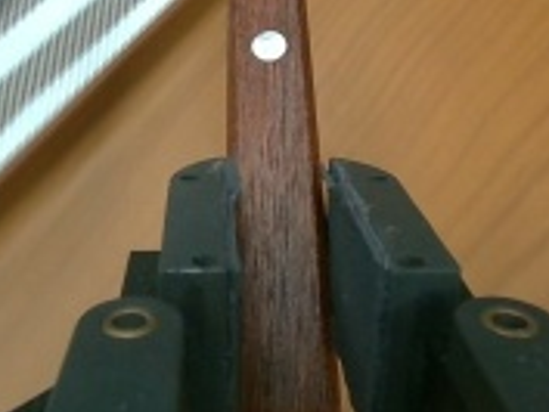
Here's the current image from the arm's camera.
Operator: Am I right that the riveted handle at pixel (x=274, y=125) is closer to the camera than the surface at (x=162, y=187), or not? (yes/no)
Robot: yes
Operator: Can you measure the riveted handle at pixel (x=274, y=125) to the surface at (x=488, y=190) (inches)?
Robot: Roughly 3.9 inches in a straight line.
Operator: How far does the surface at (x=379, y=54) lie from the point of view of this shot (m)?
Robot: 0.193 meters from the camera.
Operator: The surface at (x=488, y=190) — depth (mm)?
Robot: 180 millimeters, roughly.
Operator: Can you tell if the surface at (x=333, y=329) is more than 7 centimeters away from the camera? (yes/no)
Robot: yes
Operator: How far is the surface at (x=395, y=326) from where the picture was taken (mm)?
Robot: 75 millimeters from the camera.
